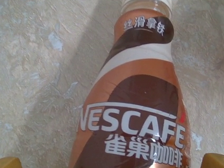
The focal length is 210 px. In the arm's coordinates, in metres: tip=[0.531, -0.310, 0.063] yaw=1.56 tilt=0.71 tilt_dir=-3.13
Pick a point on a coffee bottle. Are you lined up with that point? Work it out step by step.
Coffee bottle: pixel (134, 122)
Spot straight below the gripper: (109, 163)
Offset right in the image ≈ 0.010 m
Offset up in the image ≈ 0.017 m
Image right, in the arm's axes = (cos(yaw), sin(yaw)) = (cos(1.56), sin(1.56)) = (0.011, 1.000)
Image up, in the arm's axes = (-sin(yaw), cos(yaw)) = (-1.000, 0.011)
Move = offset right · image right + offset up · image up = 0.010 · (0.011, 1.000) + 0.017 · (-1.000, 0.011) = (-0.017, 0.010) m
New position = tip + move = (0.531, -0.310) + (-0.017, 0.010) = (0.514, -0.300) m
Distance to move = √((-0.017)² + 0.010²) = 0.01972 m
Lined up (within 0.02 m)? 0.01972 < 0.02, so yes
